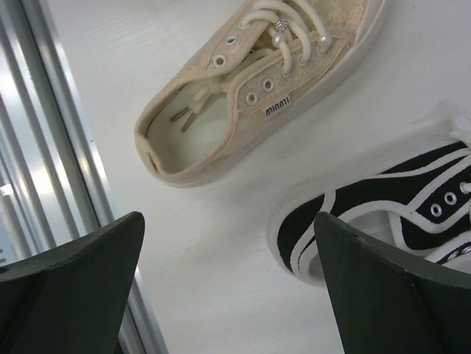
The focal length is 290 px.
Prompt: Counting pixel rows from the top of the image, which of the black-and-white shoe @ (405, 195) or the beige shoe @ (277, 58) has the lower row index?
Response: The beige shoe

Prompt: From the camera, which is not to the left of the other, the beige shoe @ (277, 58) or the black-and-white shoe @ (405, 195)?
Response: The black-and-white shoe

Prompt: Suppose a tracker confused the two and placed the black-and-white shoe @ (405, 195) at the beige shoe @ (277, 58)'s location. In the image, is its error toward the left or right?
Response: Left

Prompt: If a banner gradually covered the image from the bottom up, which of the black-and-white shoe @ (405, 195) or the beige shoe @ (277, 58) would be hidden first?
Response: The black-and-white shoe

